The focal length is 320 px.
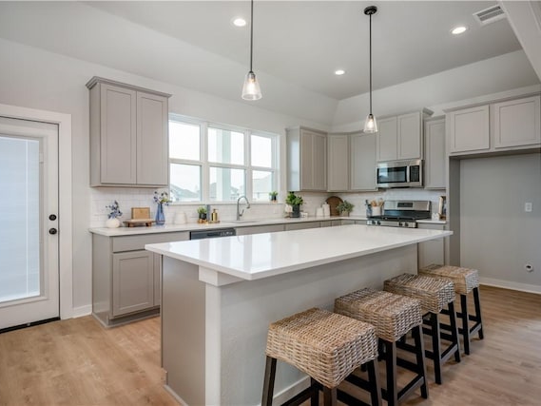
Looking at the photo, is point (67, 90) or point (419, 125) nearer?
point (67, 90)

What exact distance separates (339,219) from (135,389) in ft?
13.6

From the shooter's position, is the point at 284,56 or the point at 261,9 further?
the point at 284,56

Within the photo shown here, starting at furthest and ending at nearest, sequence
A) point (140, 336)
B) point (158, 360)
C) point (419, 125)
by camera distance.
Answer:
point (419, 125), point (140, 336), point (158, 360)

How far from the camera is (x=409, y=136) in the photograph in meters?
4.83

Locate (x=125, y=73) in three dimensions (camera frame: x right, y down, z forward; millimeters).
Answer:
(-1657, -1481, 3613)

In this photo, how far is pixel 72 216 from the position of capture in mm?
3280

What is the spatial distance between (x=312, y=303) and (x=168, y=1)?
2818mm

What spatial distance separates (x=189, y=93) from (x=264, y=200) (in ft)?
6.71

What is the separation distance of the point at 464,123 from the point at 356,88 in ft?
5.59

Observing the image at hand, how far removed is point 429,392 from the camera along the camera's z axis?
2.01 m

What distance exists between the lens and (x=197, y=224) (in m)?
3.96

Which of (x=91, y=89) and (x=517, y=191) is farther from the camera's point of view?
(x=517, y=191)

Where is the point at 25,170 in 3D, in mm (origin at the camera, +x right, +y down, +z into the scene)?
(-2360, -311, 3021)

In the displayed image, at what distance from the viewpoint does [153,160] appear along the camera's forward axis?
3.56m

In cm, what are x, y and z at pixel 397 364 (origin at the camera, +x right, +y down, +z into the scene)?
(86, 109, 215)

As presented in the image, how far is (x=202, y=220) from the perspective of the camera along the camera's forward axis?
4.23m

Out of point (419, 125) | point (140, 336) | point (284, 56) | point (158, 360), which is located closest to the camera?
point (158, 360)

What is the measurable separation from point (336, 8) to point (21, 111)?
311cm

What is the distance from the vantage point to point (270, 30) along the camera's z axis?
3.33 metres

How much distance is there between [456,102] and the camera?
185 inches

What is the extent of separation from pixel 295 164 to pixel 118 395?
414cm

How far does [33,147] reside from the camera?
308 centimetres
